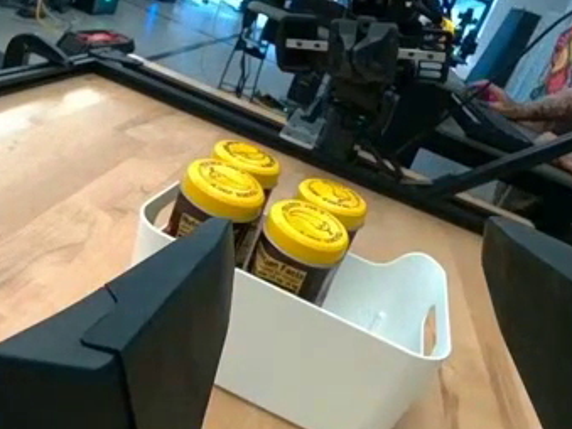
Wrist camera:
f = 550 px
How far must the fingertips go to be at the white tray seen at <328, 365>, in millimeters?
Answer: 212 millimeters
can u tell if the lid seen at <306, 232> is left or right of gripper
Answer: left
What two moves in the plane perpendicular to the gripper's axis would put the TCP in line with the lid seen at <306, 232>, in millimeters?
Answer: left: 10 millimeters, then down: 86 millimeters
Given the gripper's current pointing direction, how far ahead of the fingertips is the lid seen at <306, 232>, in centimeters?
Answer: 16.9 centimeters
